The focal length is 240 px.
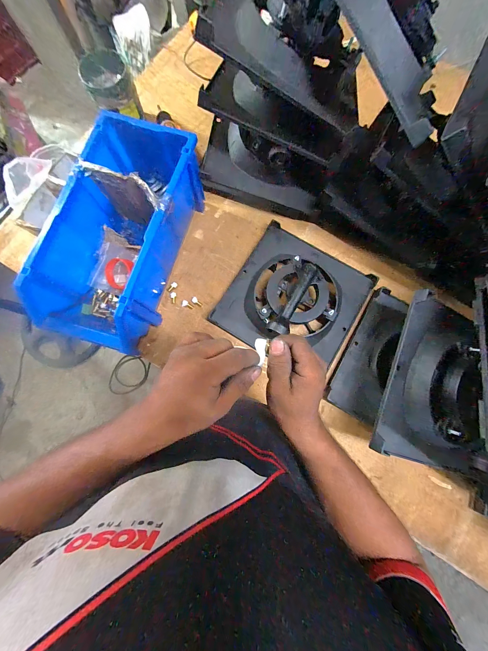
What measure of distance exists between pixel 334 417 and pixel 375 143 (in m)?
0.565

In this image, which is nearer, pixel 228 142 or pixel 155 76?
pixel 228 142

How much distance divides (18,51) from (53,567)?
105.32 inches

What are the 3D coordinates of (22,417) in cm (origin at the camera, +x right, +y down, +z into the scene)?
(-118.0, 49.0, 126.6)

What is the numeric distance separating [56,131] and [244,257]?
229.4 centimetres

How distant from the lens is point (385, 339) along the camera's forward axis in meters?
0.529

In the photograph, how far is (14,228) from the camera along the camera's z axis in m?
0.618

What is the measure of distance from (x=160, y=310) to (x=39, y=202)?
38.4cm

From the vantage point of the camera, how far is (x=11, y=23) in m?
1.440

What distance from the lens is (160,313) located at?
575 mm

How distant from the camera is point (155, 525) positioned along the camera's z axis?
7.01 inches

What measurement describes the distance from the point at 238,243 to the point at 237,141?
0.217m

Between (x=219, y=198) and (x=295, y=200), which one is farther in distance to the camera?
(x=219, y=198)

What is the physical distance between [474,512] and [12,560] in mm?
771

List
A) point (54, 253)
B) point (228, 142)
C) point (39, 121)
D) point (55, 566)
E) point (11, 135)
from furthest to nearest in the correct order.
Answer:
point (39, 121) > point (11, 135) > point (228, 142) > point (54, 253) > point (55, 566)

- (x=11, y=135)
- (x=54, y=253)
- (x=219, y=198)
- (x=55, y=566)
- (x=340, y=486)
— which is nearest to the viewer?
(x=55, y=566)

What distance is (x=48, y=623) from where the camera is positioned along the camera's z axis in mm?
128

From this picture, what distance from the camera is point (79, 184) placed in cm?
46.3

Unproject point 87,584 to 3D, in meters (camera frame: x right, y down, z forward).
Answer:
(-0.094, 0.155, 0.142)

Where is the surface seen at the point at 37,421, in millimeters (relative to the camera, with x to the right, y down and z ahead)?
(-1094, 510, 1259)

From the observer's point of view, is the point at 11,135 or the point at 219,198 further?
the point at 11,135

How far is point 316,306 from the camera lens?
528mm

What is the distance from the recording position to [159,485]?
214mm
